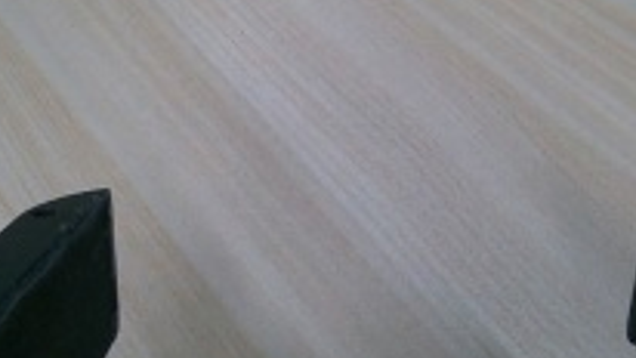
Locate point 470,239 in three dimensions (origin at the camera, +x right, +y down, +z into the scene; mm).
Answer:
(31, 12, 137)

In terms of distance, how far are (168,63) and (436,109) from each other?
0.207ft

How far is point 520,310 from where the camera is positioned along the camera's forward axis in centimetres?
13.1

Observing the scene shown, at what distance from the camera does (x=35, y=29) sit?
0.162 m

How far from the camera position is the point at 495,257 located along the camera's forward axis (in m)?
0.136

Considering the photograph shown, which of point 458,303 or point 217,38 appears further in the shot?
point 217,38

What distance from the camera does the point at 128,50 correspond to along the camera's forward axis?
0.520ft

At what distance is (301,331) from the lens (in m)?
0.129

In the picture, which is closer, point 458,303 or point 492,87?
point 458,303

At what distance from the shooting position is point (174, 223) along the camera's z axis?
0.139m

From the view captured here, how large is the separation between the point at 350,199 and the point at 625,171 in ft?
0.195

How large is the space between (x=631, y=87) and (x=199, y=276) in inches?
4.16

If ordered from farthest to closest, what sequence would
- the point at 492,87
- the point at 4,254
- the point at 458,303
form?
the point at 492,87
the point at 458,303
the point at 4,254

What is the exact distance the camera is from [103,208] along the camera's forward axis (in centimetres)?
8.8

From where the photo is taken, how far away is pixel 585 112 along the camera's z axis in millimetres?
151

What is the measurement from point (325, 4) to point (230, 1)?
24mm

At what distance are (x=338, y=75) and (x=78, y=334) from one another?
92mm

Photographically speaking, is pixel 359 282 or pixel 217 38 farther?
pixel 217 38

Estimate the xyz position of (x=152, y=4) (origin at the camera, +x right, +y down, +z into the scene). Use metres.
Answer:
(-0.041, -0.043, 0.165)

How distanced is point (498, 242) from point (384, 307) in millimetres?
27

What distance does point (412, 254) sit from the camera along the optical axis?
0.136 metres

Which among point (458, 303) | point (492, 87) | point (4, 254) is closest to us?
point (4, 254)

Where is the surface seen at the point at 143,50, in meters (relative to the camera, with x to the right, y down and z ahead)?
(-0.041, -0.030, 0.159)
